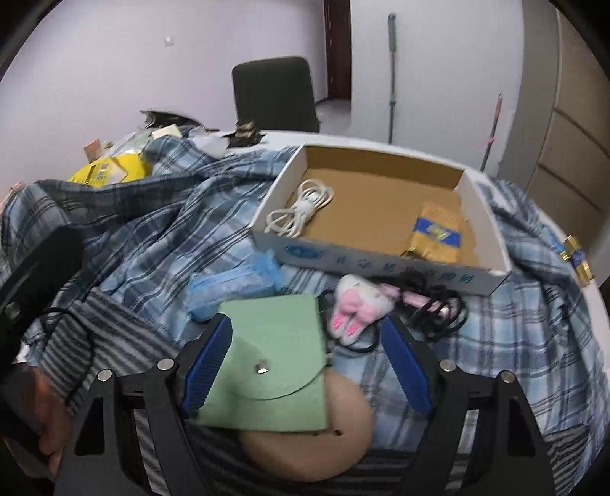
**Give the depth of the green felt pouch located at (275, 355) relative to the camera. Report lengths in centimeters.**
13.0 cm.

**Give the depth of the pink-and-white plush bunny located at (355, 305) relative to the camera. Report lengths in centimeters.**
16.0 cm.

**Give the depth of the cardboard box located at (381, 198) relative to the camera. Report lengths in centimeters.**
27.8 cm.

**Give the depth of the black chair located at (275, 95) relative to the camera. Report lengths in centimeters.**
87.6 cm.

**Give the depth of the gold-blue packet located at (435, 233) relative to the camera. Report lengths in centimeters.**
20.9 cm.

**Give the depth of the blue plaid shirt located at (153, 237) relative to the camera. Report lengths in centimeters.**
23.9 cm.

